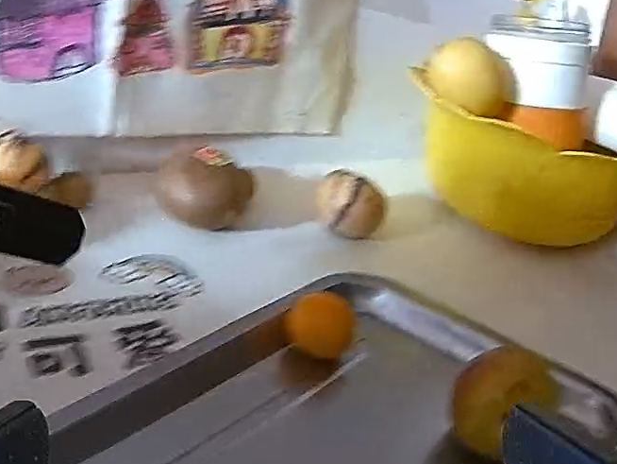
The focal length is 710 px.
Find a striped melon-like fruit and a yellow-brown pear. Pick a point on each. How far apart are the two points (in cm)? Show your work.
Striped melon-like fruit: at (350, 201), depth ≈ 46.2 cm
Yellow-brown pear: at (490, 397), depth ≈ 28.6 cm
Offset across the image ≈ 10.1 cm
Depth offset = 46.2 - 28.6 = 17.6 cm
Distance = √(offset across the image² + depth offset²) = √(10.1² + 17.6²) = 20.3 cm
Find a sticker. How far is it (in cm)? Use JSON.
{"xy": [214, 155], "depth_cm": 46.0}
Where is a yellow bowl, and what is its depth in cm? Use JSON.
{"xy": [537, 182], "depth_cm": 45.3}
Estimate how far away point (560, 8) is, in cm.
52.1
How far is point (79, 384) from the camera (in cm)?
32.4
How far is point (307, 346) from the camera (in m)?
0.357
